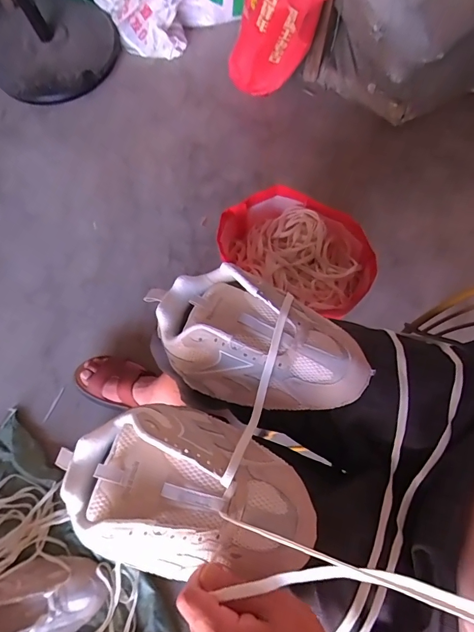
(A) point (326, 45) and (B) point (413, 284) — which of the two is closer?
(B) point (413, 284)

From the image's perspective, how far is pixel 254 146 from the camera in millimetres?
1148

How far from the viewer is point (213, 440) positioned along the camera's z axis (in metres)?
0.372

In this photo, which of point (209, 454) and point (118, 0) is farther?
point (118, 0)

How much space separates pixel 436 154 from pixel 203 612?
3.994 feet

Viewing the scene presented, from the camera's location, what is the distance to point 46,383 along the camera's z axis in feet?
3.008

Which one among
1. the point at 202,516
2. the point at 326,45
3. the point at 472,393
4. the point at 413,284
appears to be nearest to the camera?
the point at 202,516

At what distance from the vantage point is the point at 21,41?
118.9 cm

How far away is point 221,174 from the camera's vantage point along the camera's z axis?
1080 millimetres

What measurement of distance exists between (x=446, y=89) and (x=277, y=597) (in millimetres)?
1104

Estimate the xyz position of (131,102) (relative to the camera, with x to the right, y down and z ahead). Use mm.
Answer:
(-307, -624, 1195)

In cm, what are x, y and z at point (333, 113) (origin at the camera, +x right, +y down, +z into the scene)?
(29.2, -60.3, 118.6)

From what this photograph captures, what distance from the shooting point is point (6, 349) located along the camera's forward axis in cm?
95.9

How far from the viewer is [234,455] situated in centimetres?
36.5

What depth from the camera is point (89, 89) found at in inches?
47.05

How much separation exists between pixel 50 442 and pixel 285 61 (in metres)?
1.137

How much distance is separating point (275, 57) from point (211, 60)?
246 mm

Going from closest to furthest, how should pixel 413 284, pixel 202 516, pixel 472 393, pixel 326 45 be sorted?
pixel 202 516 → pixel 472 393 → pixel 413 284 → pixel 326 45

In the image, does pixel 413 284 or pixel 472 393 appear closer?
pixel 472 393

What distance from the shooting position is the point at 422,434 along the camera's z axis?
40.7 centimetres

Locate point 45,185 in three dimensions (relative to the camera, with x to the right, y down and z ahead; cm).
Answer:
(-50.4, -34.3, 108.1)

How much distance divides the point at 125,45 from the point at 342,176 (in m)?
0.772

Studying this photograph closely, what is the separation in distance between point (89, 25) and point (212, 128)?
0.498 metres
